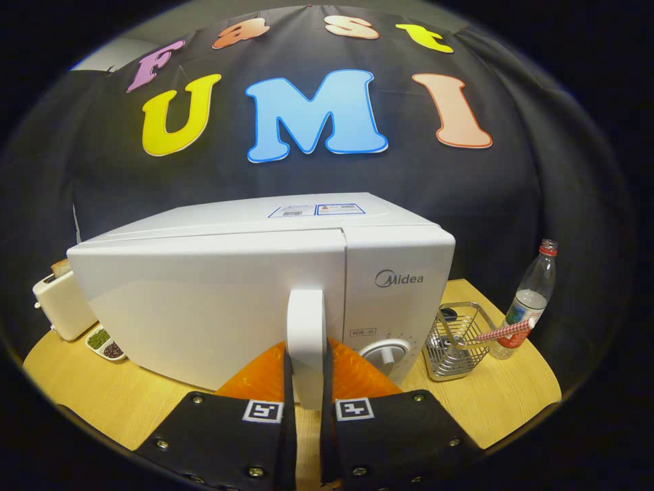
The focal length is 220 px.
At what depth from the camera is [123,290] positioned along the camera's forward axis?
0.13 m

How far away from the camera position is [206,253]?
0.12 meters

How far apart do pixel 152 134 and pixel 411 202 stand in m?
0.81

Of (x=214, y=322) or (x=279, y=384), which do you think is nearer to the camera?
(x=279, y=384)

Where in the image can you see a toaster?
(60, 303)

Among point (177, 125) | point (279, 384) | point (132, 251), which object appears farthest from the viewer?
point (177, 125)

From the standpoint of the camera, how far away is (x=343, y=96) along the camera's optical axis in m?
0.45

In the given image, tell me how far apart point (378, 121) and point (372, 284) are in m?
0.51

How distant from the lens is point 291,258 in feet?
0.41

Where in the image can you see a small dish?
(105,344)

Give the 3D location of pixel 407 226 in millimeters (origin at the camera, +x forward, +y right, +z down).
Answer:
(140, 53, -14)

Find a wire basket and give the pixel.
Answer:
(456, 341)

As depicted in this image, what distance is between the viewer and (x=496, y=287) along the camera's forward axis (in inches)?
19.56

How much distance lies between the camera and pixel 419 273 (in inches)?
5.16

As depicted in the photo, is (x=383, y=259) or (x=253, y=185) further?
(x=253, y=185)

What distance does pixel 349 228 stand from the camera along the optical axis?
0.459 feet

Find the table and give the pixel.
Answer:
(91, 395)

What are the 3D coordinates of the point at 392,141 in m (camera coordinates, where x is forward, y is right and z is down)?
(0.472, 0.162, -0.289)

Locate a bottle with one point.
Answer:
[531, 300]

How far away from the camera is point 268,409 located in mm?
62

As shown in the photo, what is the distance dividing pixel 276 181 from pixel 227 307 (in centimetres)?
46.3

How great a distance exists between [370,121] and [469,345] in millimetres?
552

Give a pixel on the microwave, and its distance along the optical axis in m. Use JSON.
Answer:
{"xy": [221, 300], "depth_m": 0.134}
